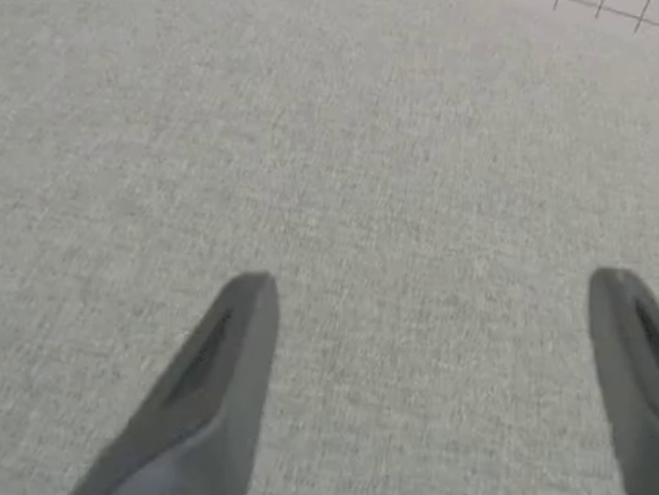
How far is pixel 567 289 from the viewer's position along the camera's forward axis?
227 millimetres

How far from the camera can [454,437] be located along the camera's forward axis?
187 mm

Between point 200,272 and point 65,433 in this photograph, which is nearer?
point 65,433

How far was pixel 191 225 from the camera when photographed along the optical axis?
0.23m

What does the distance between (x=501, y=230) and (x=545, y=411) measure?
0.216ft

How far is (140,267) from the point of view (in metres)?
0.21

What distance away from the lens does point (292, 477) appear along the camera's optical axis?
0.18 meters

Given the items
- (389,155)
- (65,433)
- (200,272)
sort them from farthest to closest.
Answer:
(389,155) > (200,272) > (65,433)

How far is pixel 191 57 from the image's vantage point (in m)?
0.29

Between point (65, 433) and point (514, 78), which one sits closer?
point (65, 433)

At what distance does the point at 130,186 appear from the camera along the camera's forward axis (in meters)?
0.24

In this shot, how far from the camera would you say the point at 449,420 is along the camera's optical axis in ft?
0.62

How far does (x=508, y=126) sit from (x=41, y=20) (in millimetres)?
176

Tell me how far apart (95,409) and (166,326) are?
0.03 meters

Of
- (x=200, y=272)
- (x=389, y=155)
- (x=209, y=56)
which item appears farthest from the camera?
(x=209, y=56)

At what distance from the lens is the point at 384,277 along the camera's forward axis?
0.22 meters

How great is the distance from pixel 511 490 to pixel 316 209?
3.98 inches

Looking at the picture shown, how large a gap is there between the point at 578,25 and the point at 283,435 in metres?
0.29

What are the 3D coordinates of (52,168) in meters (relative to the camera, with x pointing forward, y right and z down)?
(0.239, -0.080, -0.023)

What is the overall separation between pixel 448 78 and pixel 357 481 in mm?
182

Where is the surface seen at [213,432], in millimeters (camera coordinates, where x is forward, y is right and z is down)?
(87, -12, 20)

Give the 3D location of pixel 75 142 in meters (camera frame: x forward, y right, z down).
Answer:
(0.248, -0.076, -0.032)

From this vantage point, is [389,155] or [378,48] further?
[378,48]
